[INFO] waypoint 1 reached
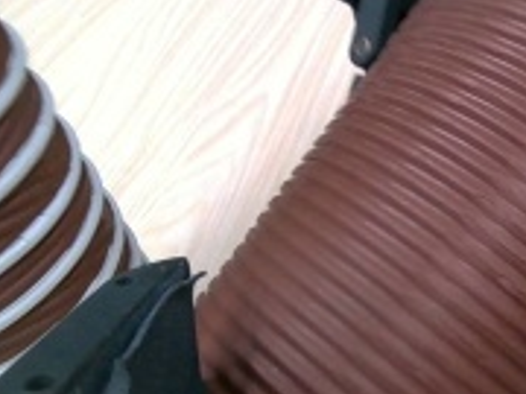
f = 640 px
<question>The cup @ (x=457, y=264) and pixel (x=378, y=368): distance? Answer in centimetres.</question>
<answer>2.2 centimetres</answer>
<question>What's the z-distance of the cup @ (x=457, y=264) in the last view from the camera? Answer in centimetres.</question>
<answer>10.2 centimetres</answer>
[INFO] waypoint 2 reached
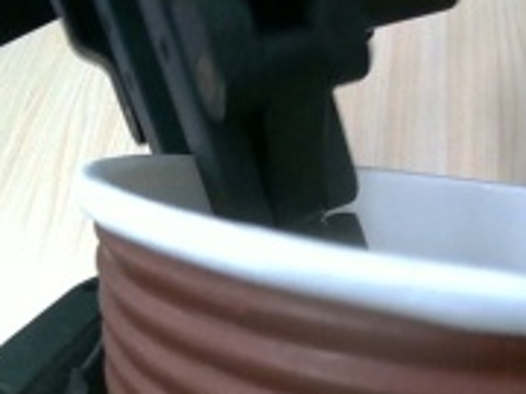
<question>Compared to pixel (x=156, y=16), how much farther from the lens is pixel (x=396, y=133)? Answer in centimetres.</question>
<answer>18.1 centimetres</answer>
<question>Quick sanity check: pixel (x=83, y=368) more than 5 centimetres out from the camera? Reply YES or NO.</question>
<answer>YES</answer>
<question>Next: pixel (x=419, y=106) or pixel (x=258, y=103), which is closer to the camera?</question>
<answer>pixel (x=258, y=103)</answer>
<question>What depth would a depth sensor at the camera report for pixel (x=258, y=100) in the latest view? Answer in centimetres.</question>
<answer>7.7 centimetres</answer>
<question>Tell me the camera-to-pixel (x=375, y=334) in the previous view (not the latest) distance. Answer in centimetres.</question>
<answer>10.4 centimetres</answer>
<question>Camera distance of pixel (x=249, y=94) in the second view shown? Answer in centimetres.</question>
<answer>7.6 centimetres</answer>
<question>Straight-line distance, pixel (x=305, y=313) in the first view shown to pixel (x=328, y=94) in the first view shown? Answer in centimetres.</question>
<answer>29.3 centimetres</answer>
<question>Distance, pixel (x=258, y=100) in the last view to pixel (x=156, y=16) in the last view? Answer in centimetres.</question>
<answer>2.1 centimetres</answer>
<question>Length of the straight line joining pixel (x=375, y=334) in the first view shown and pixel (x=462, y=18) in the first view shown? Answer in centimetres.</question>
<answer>6.0 centimetres</answer>
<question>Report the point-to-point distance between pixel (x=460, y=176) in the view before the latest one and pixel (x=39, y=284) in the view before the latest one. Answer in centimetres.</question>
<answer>11.3 centimetres</answer>
